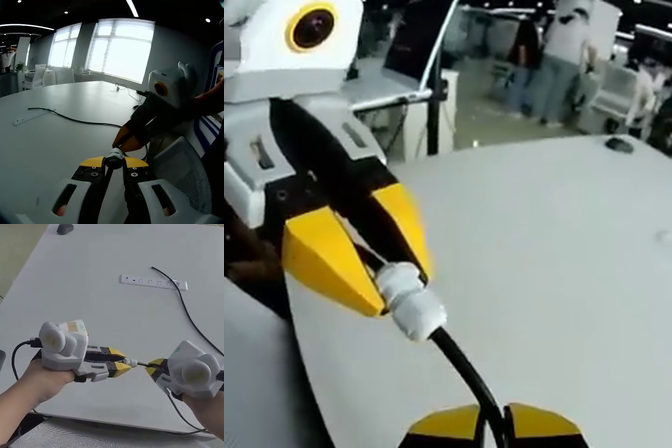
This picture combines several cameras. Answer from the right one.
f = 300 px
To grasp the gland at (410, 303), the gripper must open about two centimetres.
